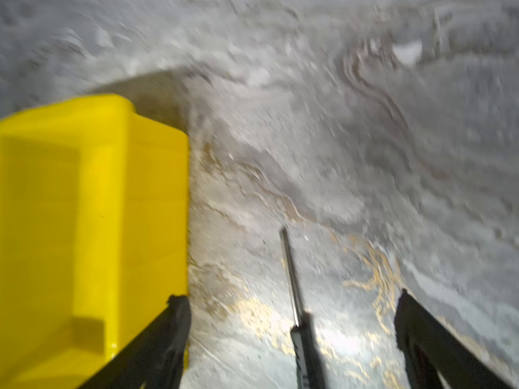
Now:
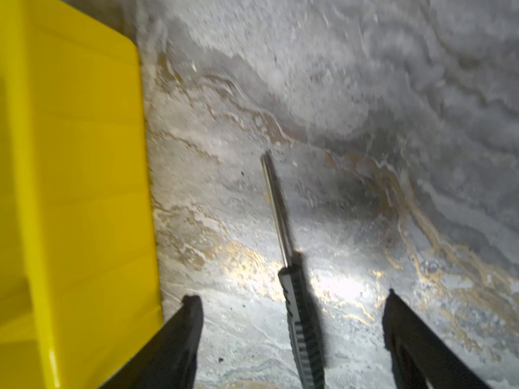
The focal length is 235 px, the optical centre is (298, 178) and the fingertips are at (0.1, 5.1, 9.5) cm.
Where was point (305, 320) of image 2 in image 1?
[311, 374]
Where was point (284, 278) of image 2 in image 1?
[295, 334]
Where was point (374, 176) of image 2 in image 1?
[369, 253]
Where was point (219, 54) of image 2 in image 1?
[251, 148]
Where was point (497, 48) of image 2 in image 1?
[459, 165]
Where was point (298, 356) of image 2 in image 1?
out of view
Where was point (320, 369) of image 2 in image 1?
out of view
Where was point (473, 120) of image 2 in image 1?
[444, 217]
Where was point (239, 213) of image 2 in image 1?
[260, 274]
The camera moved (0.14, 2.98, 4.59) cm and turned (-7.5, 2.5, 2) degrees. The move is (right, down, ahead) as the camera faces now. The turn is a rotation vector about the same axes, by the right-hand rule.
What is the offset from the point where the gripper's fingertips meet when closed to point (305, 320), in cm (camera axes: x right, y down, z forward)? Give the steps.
In image 1: (311, 374)
Lens distortion: small
Corrected for the turn = (311, 374) rotated by (7.5, -2.5, -2) degrees = (306, 326)
Parallax in y = 326 - 320 = 6 px, too small to triangulate
Depth by eye ≈ 15.3 cm
Right of the camera ≈ 0.5 cm
Down from the camera ≈ 8.6 cm
From the fingertips = (right, down, depth) - fingertips = (0.5, 8.6, 15.3) - (0.1, 5.1, 9.5) = (0.4, 3.5, 5.8) cm
Would the fingertips close on that exact spot? no
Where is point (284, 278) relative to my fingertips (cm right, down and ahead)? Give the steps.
In image 1: (295, 334)
Lens distortion: small, but non-square pixels can throw off triangulation
Depth by eye ≈ 15.2 cm
Right of the camera ≈ -0.9 cm
Down from the camera ≈ 6.0 cm
From the fingertips = (right, down, depth) - fingertips = (-0.9, 6.0, 15.2) - (0.1, 5.1, 9.5) = (-1.0, 0.9, 5.7) cm
Would the fingertips close on that exact spot? no
